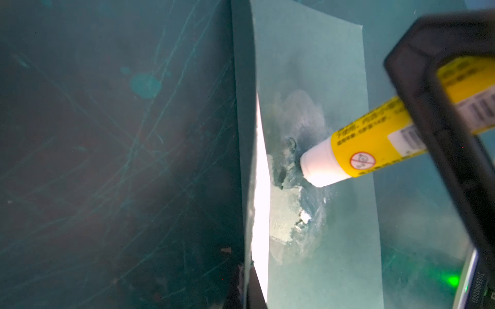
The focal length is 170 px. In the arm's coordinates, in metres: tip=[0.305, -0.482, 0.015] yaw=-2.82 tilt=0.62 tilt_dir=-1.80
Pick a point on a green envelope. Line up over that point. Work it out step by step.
Green envelope: at (321, 67)
Going straight down, the gripper lands at: (244, 262)
Offset right in the image ≈ 0.058 m
Offset up in the image ≈ 0.114 m
Image right, in the arm's axes = (cos(yaw), sin(yaw)) = (cos(-2.82), sin(-2.82)) = (-0.949, -0.316)
Image up, in the arm's axes = (-sin(yaw), cos(yaw)) = (0.316, -0.949)
Move = offset right * image right + offset up * image up = 0.058 * (-0.949, -0.316) + 0.114 * (0.316, -0.949) = (-0.019, -0.127) m
Target = tip + move = (0.305, -0.482) + (-0.019, -0.127) = (0.286, -0.609) m
Distance to move = sqrt((-0.019)^2 + (-0.127)^2) = 0.128 m
Lined up before the move (within 0.02 m)? 0.128 >= 0.02, so no
